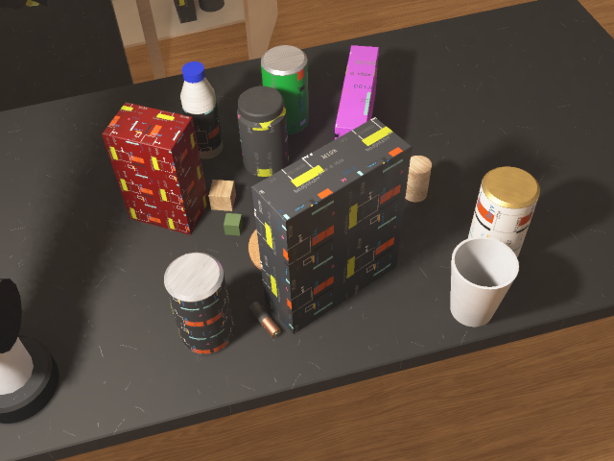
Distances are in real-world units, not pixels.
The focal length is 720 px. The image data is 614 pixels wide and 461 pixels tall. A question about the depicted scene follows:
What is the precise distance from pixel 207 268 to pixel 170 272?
0.136 feet

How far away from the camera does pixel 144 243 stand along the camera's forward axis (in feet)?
3.162

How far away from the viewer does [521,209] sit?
32.98 inches

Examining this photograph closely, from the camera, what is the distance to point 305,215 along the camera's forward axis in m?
0.719

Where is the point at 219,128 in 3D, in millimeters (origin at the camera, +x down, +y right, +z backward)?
(-149, -128, -1040)

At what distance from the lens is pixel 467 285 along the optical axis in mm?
801

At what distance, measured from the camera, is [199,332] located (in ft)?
2.666

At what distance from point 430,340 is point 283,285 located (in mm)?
194

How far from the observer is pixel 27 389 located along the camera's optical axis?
792 millimetres

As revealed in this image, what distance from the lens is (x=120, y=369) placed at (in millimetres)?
845

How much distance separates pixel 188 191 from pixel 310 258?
0.752ft

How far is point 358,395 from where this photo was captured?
5.932 feet

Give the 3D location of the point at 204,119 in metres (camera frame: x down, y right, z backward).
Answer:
(-0.156, -0.144, -1.003)

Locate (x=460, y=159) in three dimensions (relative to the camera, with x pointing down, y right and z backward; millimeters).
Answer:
(-102, 220, -1048)

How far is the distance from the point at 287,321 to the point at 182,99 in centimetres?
34.9

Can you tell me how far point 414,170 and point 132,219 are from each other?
392 mm

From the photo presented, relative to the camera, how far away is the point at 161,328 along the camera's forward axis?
87.9 cm

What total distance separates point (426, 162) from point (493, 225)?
5.72 inches
